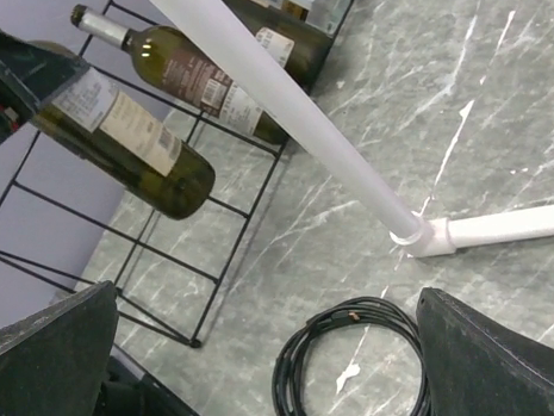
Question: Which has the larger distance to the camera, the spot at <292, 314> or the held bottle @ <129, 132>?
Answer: the spot at <292, 314>

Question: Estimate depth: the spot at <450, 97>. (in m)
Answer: 0.555 m

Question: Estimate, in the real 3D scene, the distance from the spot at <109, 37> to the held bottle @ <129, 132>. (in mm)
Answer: 214 mm

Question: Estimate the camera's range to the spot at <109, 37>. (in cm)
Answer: 63.0 cm

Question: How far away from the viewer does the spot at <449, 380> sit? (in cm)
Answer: 11.7 cm

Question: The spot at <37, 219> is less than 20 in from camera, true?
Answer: no

